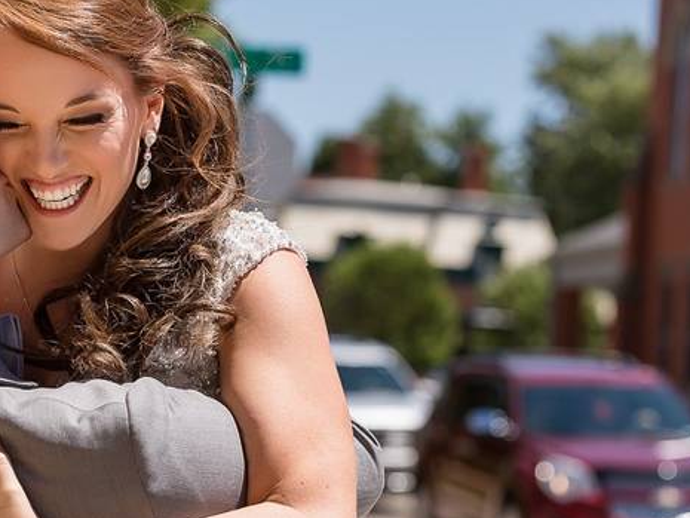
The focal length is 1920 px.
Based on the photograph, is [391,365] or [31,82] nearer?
[31,82]

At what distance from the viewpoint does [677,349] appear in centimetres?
3565

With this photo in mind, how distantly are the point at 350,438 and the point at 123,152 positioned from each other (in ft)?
1.50

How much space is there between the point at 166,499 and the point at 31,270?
54 cm

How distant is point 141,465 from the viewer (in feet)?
6.08

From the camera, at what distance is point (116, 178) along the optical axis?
2258 millimetres

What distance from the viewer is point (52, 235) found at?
222cm

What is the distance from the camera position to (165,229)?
229cm

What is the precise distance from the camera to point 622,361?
1757 cm

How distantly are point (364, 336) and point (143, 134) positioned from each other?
46664 millimetres

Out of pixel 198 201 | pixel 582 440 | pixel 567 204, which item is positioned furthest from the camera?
pixel 567 204

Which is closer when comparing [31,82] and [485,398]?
[31,82]

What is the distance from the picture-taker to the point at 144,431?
185 centimetres

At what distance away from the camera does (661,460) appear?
49.1 feet

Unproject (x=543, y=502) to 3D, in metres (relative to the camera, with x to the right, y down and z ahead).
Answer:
(1.52, 1.86, 14.67)

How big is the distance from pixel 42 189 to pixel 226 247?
0.22 m

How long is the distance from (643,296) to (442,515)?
21.4 m

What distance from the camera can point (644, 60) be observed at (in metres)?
79.0

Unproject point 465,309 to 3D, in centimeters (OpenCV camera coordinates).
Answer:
(317, 134, 5090)

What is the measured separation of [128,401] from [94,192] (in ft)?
1.41

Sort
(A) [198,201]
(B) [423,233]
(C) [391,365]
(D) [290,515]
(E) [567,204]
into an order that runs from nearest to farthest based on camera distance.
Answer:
(D) [290,515], (A) [198,201], (C) [391,365], (B) [423,233], (E) [567,204]

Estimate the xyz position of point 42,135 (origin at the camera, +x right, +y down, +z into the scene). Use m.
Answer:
(-0.34, -0.14, 2.17)
